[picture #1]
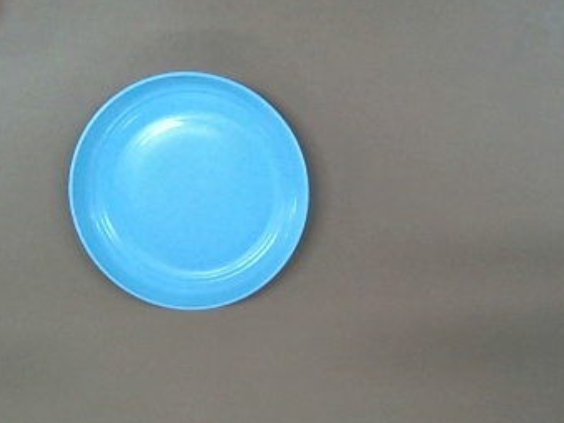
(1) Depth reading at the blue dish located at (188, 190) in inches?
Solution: 21.7
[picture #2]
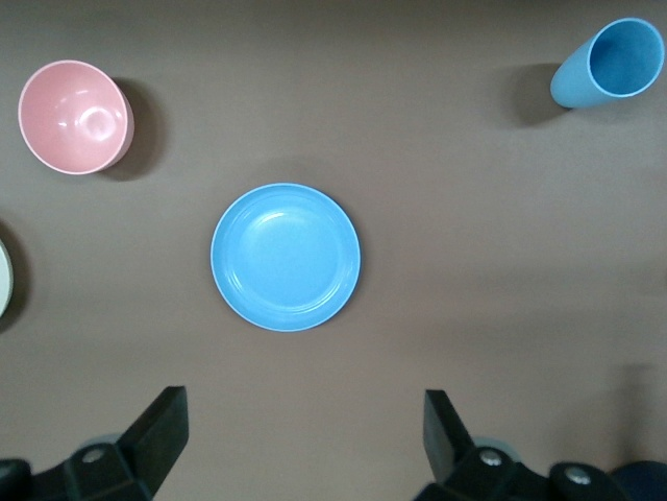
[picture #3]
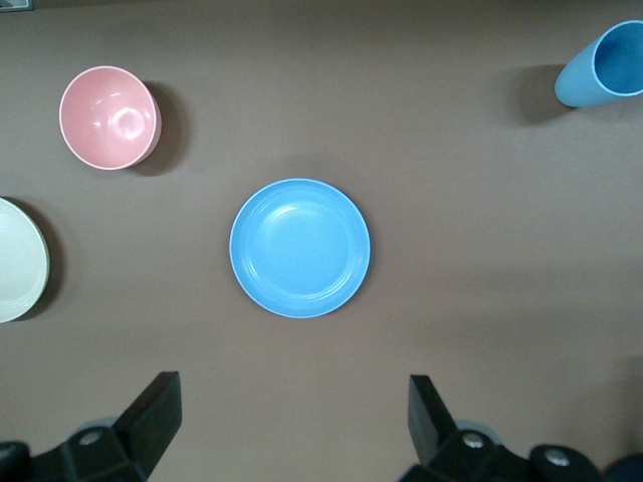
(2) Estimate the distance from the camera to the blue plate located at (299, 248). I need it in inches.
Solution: 22.2
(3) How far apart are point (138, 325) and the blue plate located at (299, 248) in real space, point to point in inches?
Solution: 11.2
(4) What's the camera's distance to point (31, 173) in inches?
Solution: 23.2
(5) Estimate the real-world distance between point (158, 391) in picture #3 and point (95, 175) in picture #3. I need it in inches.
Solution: 21.9
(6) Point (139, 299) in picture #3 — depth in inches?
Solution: 23.5
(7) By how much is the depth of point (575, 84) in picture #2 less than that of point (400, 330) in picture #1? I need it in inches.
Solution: 4.4
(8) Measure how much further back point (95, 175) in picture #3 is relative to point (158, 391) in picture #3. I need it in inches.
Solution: 17.7
